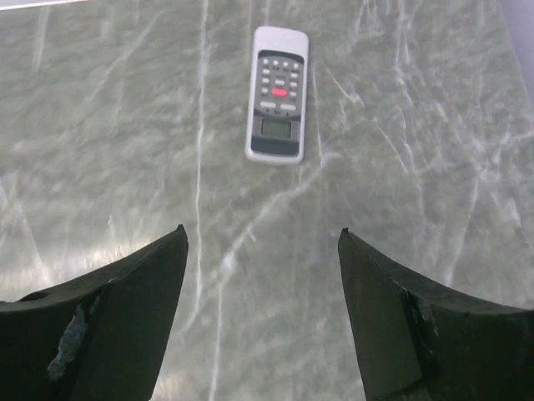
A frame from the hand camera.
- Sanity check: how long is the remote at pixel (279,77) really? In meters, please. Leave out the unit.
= 0.134
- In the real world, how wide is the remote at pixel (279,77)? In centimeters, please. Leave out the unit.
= 5.3
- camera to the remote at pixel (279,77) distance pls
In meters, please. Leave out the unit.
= 0.310
